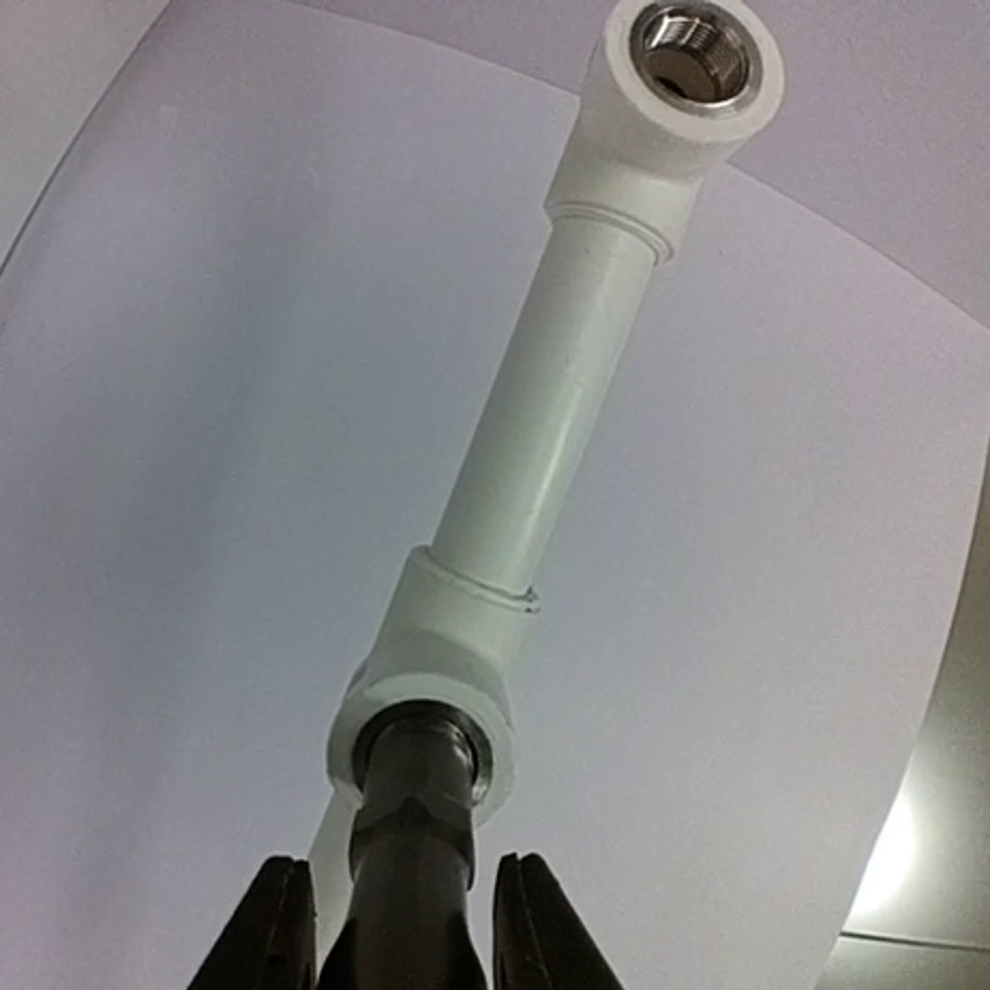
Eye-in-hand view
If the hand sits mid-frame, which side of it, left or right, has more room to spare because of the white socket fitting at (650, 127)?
Left
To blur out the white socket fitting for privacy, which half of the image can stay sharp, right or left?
Left
